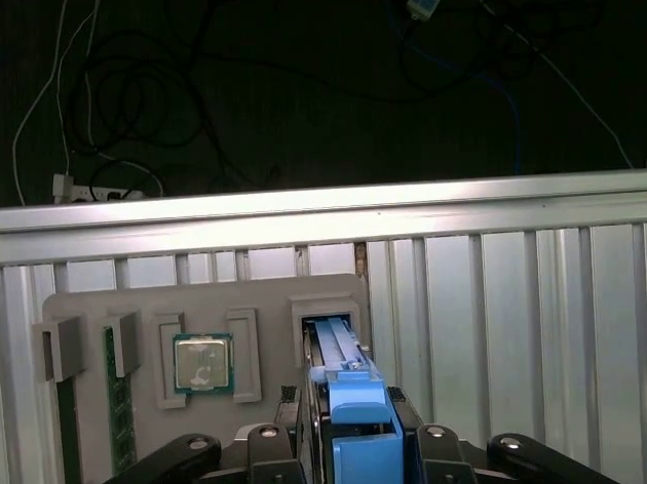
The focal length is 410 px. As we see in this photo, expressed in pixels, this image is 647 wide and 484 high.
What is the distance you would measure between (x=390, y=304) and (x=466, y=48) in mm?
1083

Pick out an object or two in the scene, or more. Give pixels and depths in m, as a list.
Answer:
- grey fixture tray (271, 292): 0.265 m
- disk (340, 349): 0.176 m
- processor chip (203, 364): 0.249 m
- ribbed aluminium table (487, 333): 0.281 m
- green memory module (118, 405): 0.241 m

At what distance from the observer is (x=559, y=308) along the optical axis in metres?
0.28

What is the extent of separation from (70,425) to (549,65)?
1.34 meters

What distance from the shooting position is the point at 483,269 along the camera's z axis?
0.920 feet

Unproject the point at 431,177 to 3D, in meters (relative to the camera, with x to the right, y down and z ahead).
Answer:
(0.299, -0.177, 1.125)

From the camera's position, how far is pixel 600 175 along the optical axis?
0.28 metres

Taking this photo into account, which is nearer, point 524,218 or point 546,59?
point 524,218

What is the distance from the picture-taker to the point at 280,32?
1093 mm

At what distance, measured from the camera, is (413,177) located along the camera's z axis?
3.678ft

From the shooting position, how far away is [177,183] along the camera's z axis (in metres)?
1.09

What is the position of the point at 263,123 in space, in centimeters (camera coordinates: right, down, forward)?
(-16.2, -32.0, 109.7)

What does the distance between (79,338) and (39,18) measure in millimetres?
1214

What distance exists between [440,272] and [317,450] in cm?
18.2

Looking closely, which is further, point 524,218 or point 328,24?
point 328,24

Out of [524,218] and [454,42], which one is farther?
[454,42]

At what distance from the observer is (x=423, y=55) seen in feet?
3.66

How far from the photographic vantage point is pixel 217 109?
109.1 centimetres
